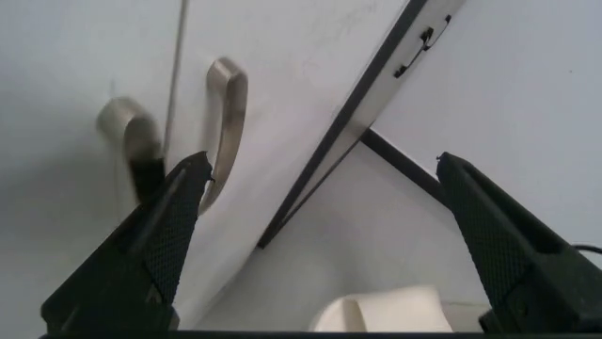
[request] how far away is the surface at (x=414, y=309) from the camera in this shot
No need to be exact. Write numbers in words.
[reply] Twenty-eight centimetres
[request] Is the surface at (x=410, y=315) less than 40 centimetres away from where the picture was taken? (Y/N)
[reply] Y
